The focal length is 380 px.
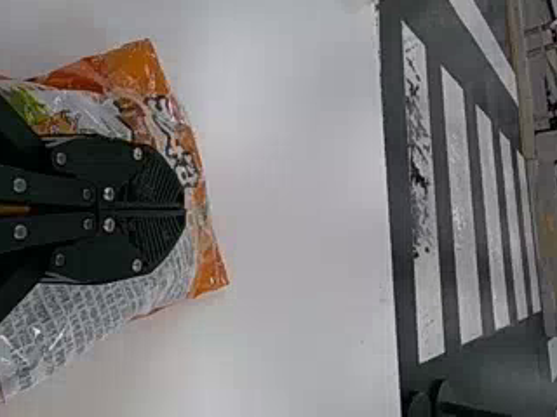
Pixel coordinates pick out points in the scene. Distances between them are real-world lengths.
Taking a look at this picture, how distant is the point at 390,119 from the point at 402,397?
1.589 meters

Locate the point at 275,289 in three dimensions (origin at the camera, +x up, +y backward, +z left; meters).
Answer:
(-0.073, -0.341, 0.002)

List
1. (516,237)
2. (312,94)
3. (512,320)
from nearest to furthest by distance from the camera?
1. (312,94)
2. (512,320)
3. (516,237)

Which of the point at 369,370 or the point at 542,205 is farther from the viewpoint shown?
the point at 542,205

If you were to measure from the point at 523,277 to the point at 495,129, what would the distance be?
1.851 metres

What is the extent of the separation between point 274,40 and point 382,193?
0.239m

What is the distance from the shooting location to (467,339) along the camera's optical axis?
9.170 ft

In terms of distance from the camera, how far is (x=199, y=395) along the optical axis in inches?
10.83

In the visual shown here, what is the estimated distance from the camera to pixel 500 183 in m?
4.133

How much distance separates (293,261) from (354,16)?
356 mm

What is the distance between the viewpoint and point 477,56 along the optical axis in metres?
4.023

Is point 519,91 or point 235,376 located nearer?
point 235,376

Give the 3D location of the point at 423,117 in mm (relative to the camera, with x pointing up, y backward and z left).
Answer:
(658, -2647, -1044)

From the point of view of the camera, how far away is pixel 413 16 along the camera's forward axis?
8.969 ft

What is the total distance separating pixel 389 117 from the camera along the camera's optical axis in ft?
7.338

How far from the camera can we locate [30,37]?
0.231 metres

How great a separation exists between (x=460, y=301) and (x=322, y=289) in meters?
2.813

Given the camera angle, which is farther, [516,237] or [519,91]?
[519,91]

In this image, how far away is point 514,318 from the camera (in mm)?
3930

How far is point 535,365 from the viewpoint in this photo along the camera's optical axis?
174.90 inches

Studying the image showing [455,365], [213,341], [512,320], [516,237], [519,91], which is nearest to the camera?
[213,341]

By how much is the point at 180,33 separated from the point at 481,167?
153.96 inches

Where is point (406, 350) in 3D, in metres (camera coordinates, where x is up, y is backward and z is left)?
(-0.798, -2.081, -0.720)
